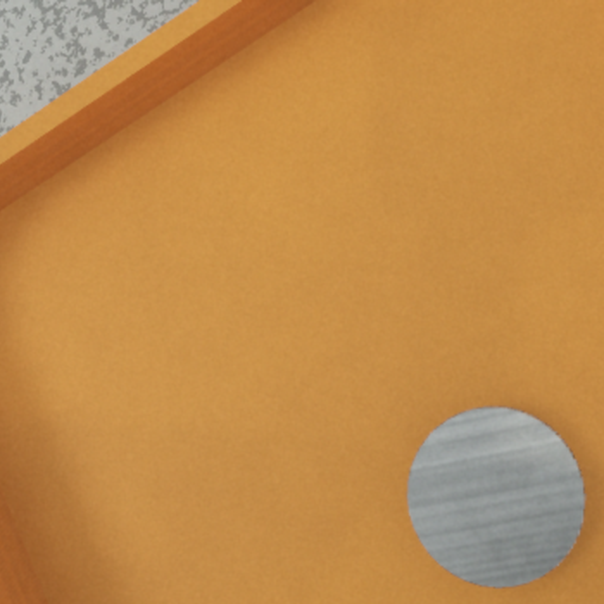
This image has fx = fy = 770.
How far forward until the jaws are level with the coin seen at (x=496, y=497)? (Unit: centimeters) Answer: 2.5cm.
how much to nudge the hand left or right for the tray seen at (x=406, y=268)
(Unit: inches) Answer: Right 0.7in.
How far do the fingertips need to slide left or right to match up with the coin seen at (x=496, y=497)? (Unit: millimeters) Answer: Right 30mm.
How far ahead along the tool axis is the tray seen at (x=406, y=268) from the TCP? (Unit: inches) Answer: 1.8in.
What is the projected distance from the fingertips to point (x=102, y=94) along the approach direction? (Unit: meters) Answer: 0.061m.
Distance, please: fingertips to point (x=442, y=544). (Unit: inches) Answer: 1.4in.
